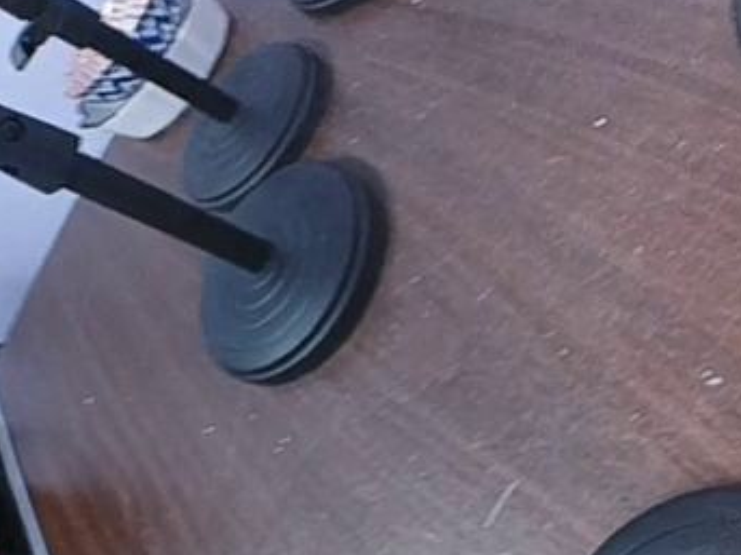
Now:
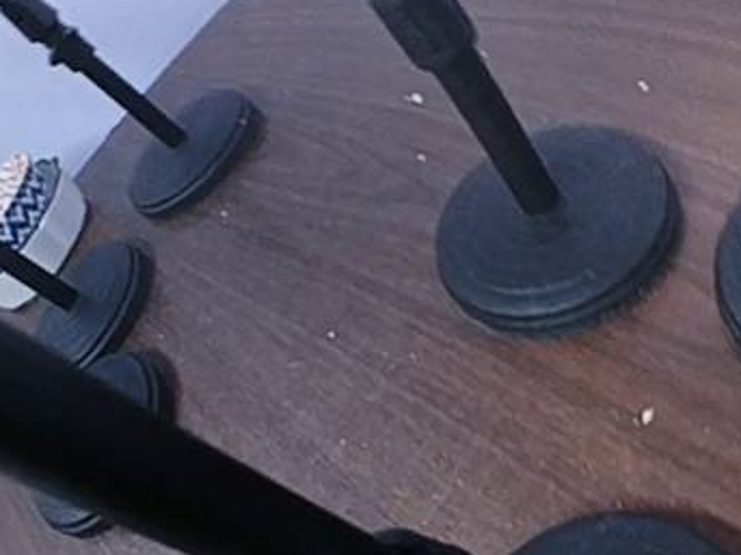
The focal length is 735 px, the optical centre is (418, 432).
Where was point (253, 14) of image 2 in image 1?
out of view
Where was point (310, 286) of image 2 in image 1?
[557, 68]
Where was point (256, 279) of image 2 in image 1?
[478, 65]
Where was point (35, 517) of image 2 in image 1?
[203, 364]
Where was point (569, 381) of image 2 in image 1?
out of view
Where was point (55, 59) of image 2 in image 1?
out of view
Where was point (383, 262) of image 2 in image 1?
[654, 39]
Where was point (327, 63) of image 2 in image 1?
out of view
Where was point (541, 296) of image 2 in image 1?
out of view
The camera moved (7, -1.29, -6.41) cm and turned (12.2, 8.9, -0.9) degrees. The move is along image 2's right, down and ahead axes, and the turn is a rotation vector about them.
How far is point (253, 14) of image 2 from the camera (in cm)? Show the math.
Same point in image 1: out of view, so can't triangulate
Estimated depth ~ 57.4 cm
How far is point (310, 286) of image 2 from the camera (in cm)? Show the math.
Same point in image 1: (557, 68)
Lens distortion: too large to triangulate
Estimated depth ~ 37.2 cm
